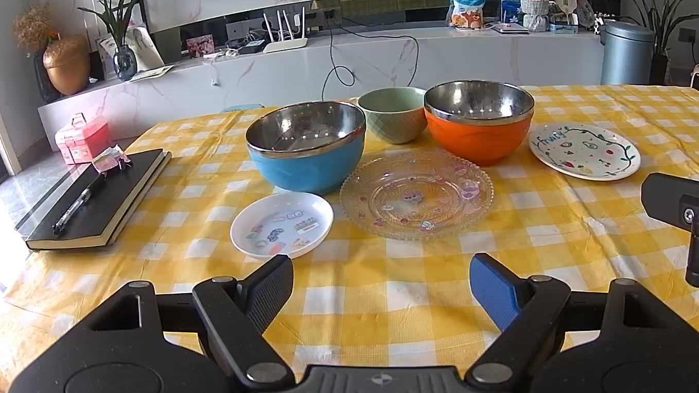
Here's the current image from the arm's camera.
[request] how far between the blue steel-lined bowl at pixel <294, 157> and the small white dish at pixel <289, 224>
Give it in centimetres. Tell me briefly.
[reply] 6.4 centimeters or so.
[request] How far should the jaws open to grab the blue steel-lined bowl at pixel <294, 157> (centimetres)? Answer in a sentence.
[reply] It measures about 12.0 centimeters.
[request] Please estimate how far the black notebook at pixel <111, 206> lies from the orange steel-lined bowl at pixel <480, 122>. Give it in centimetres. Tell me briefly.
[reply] 41.3 centimeters
